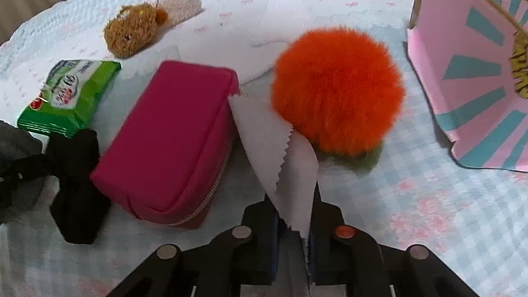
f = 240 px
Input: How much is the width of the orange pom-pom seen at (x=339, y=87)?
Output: Roughly 2.7 inches.
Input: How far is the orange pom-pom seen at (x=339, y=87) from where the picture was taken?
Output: 4.4 inches.
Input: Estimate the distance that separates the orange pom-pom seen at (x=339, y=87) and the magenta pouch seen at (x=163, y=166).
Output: 3.6 inches
